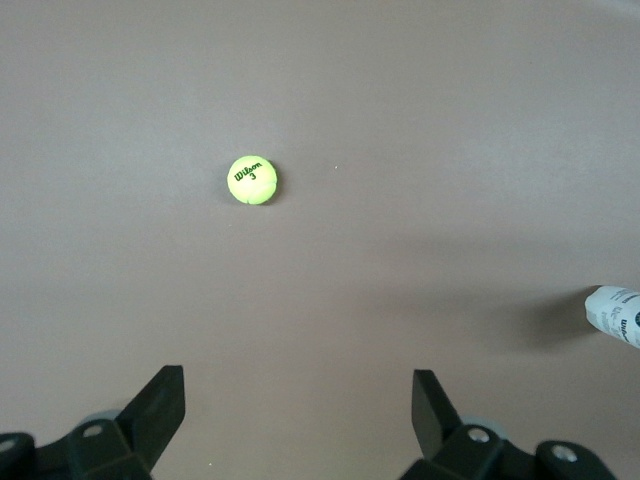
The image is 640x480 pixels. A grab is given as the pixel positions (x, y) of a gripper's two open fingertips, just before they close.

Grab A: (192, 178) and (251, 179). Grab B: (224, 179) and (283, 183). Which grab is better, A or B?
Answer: B

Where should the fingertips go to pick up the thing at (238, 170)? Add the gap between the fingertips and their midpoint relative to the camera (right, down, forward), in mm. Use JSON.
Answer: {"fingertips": [[247, 210], [259, 150]], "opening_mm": 87, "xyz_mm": [-98, -90, 549]}

